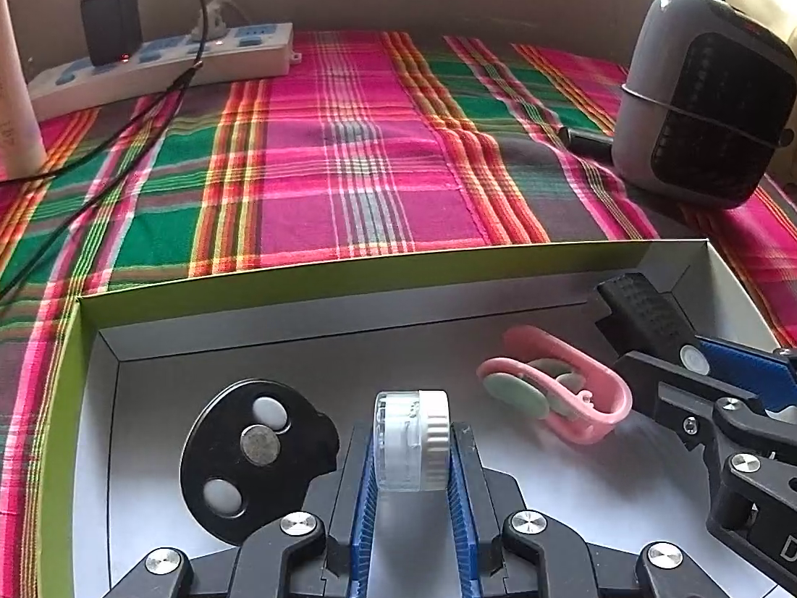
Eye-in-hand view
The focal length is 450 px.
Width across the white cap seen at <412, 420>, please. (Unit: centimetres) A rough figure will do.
Best guess: 2cm.

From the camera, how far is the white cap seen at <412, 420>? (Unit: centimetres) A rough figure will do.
Somewhere near 11cm.

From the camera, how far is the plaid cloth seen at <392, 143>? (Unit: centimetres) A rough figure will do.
Approximately 23cm.

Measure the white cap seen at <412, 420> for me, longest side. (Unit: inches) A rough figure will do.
About 1in, I think.

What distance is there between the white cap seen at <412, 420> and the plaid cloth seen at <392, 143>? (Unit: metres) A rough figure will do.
They're about 0.18m apart.

